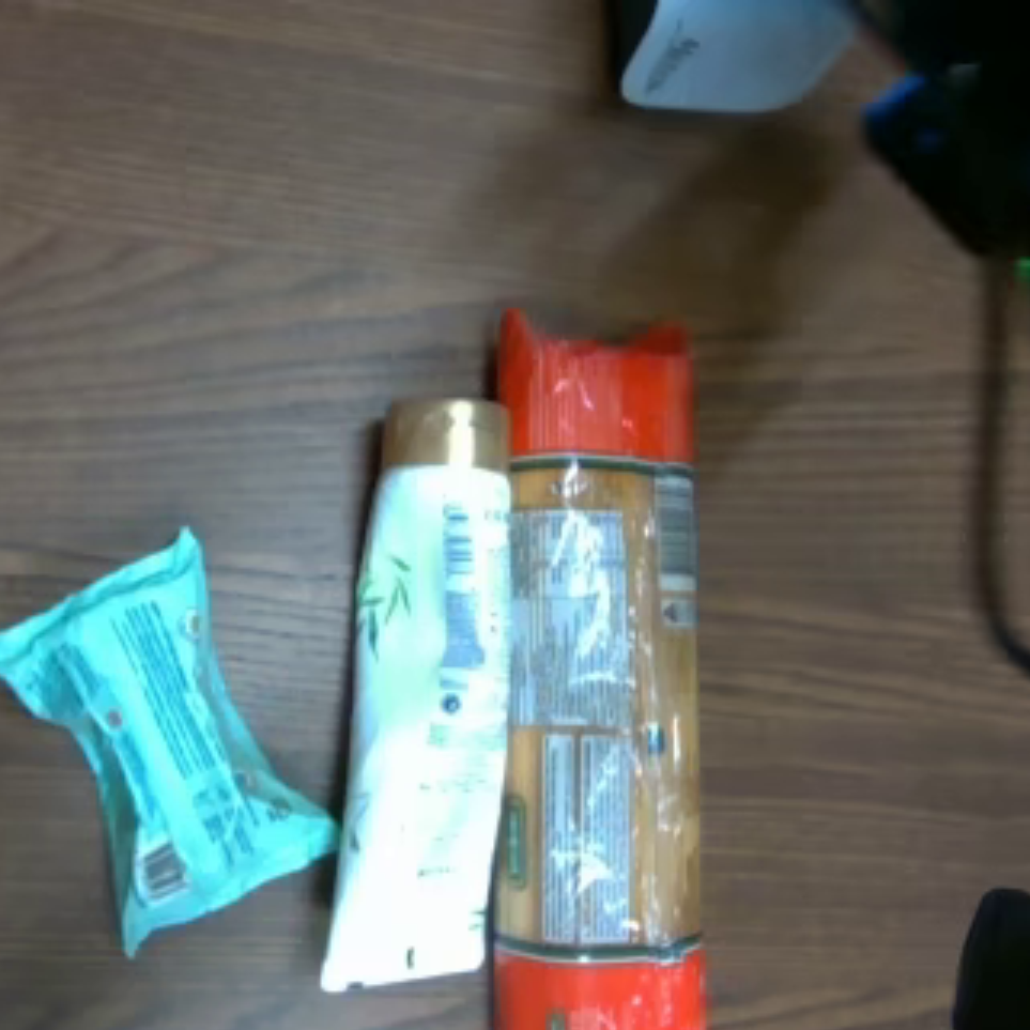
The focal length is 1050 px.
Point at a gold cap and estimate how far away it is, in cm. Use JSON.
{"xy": [437, 431], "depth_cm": 37.4}
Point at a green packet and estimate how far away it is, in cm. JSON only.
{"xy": [110, 662], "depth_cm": 35.1}
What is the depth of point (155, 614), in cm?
35.7
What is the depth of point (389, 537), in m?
0.376
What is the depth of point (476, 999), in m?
0.400
